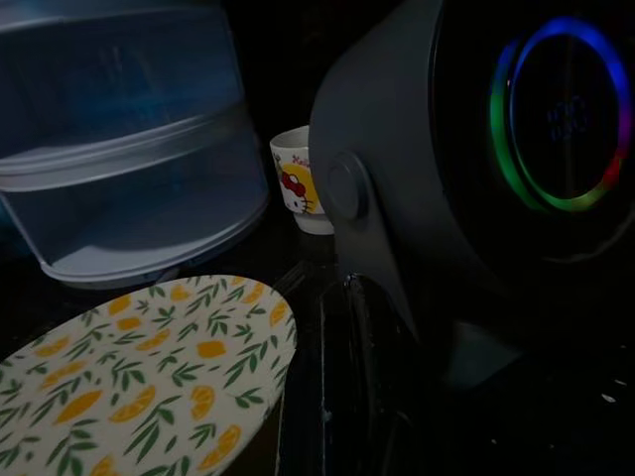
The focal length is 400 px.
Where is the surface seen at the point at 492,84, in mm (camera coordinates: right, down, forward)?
(59, -50, 137)

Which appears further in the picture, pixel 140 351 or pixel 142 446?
pixel 140 351

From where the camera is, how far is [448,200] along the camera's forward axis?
13.3 centimetres

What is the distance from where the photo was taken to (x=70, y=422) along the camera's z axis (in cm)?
20.2

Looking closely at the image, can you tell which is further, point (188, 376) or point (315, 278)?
point (315, 278)

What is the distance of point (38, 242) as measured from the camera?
0.379 metres

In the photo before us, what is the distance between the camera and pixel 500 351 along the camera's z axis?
0.191 metres

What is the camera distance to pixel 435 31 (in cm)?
12.9

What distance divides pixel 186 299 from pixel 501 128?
0.233 m

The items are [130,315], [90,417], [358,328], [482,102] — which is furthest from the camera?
[130,315]

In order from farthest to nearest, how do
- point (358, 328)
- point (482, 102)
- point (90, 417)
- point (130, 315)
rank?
1. point (130, 315)
2. point (90, 417)
3. point (482, 102)
4. point (358, 328)

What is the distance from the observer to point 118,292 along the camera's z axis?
0.343m

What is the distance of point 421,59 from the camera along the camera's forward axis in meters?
0.133

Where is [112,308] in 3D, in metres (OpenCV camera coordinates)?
(-0.152, 0.058, 0.295)

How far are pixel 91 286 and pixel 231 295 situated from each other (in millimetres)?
161

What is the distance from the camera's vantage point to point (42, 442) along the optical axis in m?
0.193

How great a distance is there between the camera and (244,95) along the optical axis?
0.405 metres

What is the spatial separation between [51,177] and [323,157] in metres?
0.247

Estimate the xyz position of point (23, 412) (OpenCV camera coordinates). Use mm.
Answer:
(-159, 98, 216)

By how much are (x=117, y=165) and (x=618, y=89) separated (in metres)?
0.319

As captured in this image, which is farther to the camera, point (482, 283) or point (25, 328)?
point (25, 328)

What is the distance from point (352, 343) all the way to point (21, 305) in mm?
397
